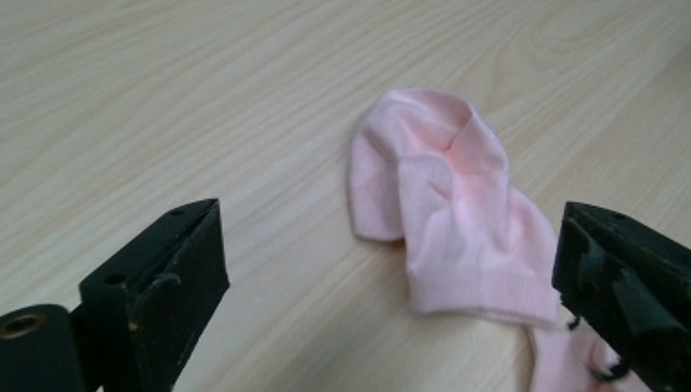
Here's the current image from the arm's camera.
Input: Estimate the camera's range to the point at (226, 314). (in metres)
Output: Looks like 0.158 meters.
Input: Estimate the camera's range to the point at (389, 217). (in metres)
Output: Looks like 0.177 meters.
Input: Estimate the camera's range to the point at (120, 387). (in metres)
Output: Looks like 0.064 meters.
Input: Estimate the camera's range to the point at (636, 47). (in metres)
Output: Looks like 0.265 meters.
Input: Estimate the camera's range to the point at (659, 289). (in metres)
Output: Looks like 0.065 meters.
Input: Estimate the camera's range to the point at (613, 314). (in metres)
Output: Looks like 0.073 meters.
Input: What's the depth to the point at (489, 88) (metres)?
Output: Roughly 0.231 meters from the viewpoint.
